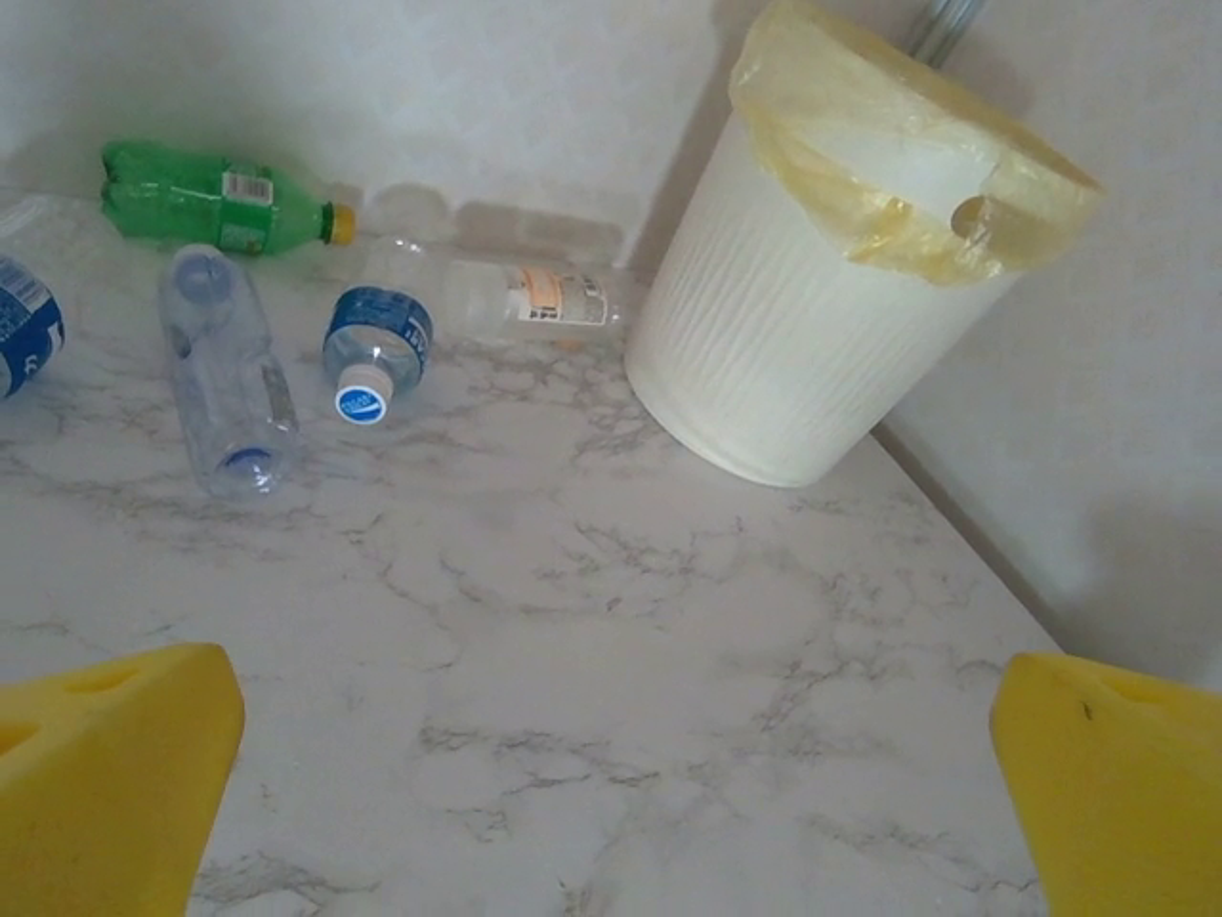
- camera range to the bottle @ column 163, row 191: 49 cm
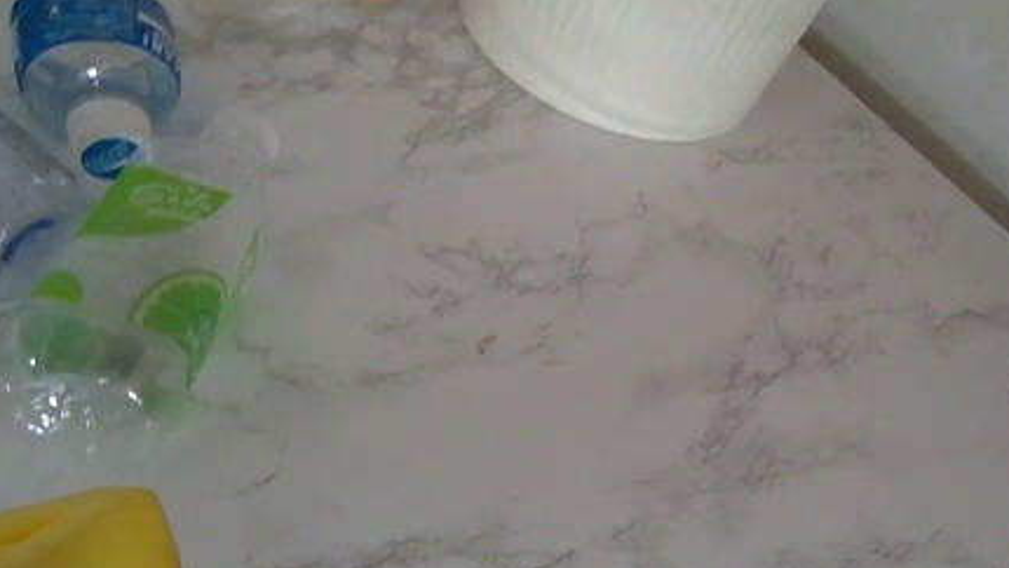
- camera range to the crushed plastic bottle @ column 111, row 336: 30 cm
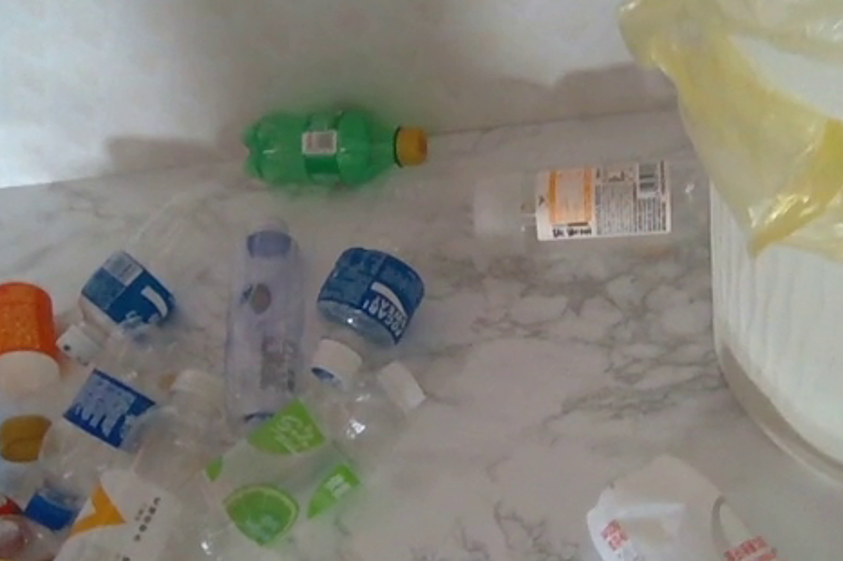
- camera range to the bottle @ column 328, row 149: 57 cm
